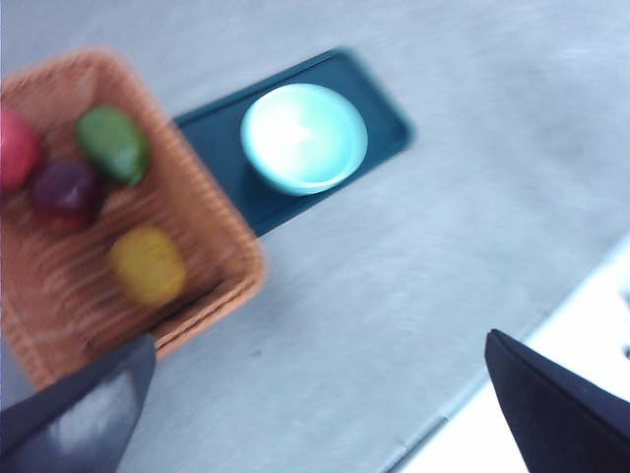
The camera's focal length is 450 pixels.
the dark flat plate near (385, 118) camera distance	0.557 metres
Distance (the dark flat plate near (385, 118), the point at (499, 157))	0.156 metres
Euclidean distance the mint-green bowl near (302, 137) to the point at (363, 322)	0.217 metres
